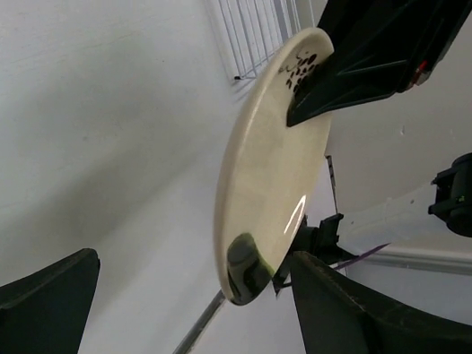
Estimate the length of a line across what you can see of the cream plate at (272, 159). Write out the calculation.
Physical size ≈ 14.2 cm
Edge pixels: (227, 297), (316, 29)
Size in pixels = √((316 − 227)² + (297 − 29)²) = 282 px
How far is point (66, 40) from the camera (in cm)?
34.0
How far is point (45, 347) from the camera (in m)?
0.104
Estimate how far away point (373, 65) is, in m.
0.208
